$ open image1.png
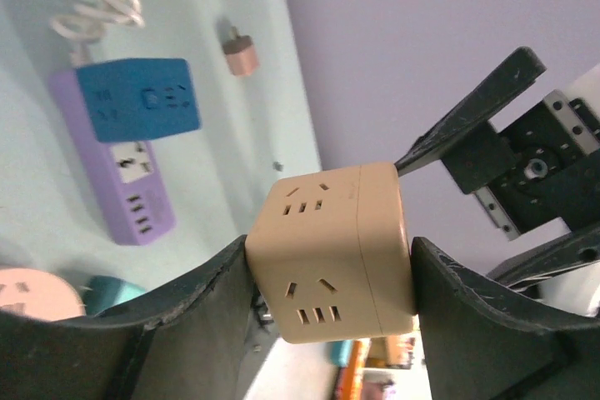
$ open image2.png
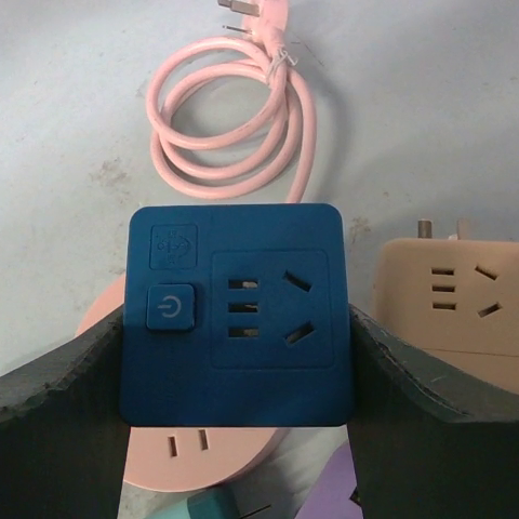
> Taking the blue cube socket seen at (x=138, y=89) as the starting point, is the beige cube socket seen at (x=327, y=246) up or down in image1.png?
Down.
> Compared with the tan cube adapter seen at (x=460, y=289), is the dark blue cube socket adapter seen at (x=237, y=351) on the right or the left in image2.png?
Left.
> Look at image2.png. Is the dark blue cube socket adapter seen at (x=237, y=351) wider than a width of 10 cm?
No.
